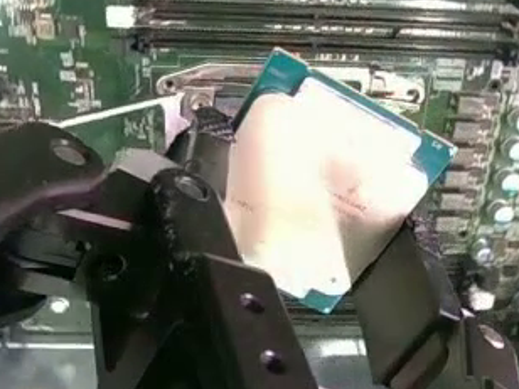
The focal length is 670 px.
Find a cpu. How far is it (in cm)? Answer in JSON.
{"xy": [322, 192], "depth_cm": 14.3}
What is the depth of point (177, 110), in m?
0.25
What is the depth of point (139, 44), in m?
0.23
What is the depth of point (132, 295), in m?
0.11
